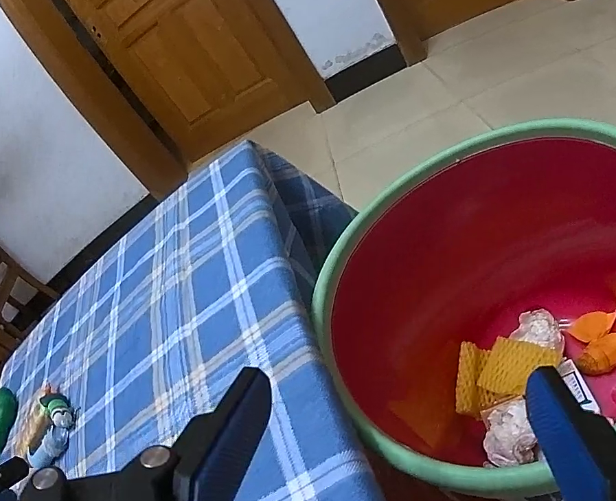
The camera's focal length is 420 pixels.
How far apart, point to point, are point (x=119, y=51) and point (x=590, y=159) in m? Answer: 2.15 m.
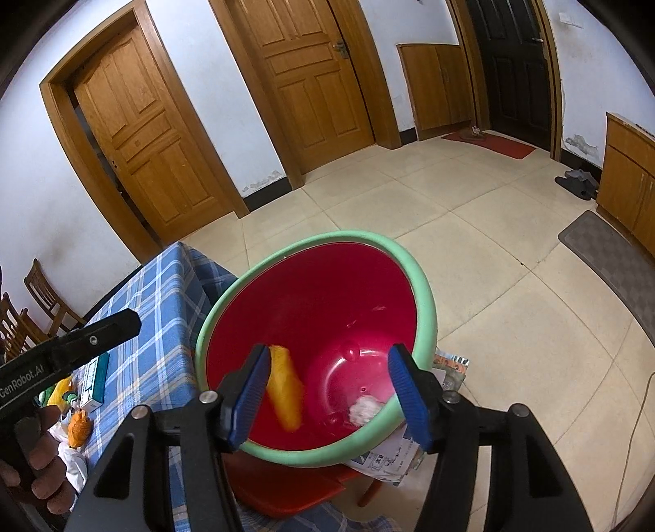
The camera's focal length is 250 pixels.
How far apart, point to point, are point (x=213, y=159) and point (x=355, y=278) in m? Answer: 1.55 m.
